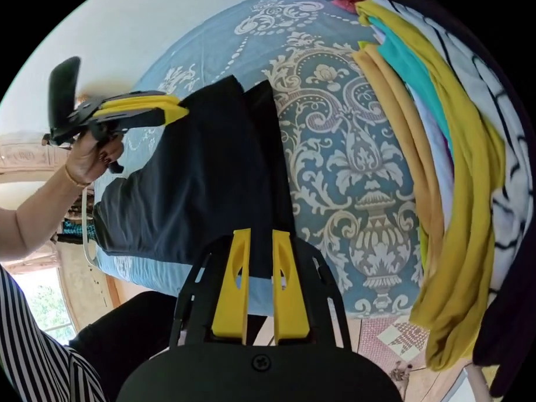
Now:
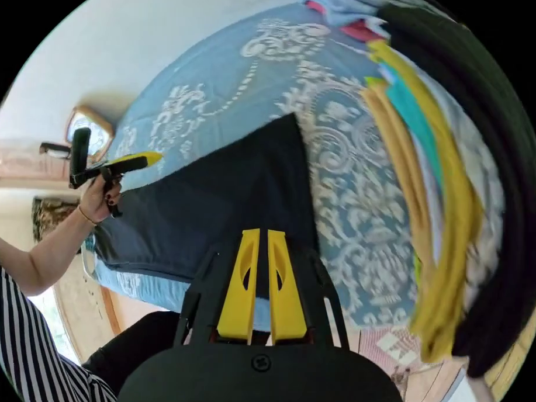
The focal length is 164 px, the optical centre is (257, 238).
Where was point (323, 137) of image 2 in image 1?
[309, 98]
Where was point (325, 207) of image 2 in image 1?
[309, 170]
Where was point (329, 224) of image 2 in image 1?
[314, 189]
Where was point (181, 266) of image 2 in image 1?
[166, 241]
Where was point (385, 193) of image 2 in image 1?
[381, 153]
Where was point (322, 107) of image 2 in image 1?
[309, 70]
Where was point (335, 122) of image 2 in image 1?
[323, 83]
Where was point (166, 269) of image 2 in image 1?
[154, 246]
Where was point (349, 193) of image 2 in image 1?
[337, 154]
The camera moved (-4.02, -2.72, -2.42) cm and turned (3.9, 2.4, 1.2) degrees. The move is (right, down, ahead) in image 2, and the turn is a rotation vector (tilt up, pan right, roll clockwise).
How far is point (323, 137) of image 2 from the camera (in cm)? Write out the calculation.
Same point in image 1: (309, 98)
Lens distortion: too large to triangulate
Depth by eye ~ 20.7 cm
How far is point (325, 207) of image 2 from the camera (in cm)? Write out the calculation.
Same point in image 1: (309, 170)
Lens distortion: too large to triangulate
Depth by eye ~ 21.1 cm
